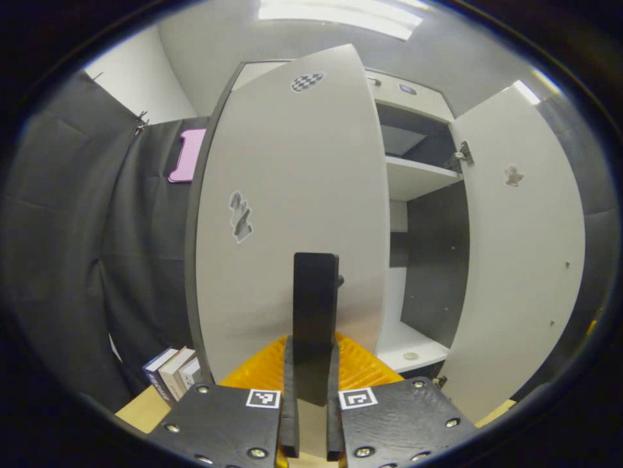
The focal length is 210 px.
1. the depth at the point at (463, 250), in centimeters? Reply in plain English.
Somewhere near 34.1 centimetres.
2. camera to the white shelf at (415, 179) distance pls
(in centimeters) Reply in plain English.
It's roughly 39.1 centimetres from the lens.
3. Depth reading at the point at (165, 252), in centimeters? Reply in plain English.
Looks like 68.3 centimetres.
